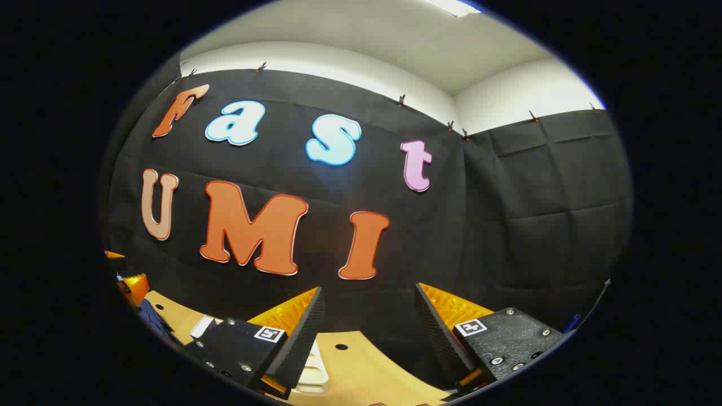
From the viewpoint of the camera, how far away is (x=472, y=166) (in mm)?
906

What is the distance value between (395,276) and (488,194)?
662 mm

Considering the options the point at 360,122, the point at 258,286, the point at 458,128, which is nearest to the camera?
the point at 258,286

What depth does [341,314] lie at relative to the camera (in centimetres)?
64.5

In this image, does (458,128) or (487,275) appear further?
(458,128)

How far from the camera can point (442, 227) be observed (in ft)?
2.75

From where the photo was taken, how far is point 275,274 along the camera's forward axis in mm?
554

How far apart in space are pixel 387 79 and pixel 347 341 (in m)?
1.75

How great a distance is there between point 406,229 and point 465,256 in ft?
1.29

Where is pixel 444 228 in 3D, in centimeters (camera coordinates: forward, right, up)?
(84.4, 41.4, -12.3)

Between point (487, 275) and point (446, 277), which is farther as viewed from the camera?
point (446, 277)

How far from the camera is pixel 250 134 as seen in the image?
51.0 centimetres

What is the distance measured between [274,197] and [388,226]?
0.45 metres

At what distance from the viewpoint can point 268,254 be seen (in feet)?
1.77

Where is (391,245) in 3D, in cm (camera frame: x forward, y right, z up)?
(72.6, 12.0, -18.0)

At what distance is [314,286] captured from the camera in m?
0.60

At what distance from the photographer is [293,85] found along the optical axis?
57.0cm

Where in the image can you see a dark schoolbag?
[151, 318]
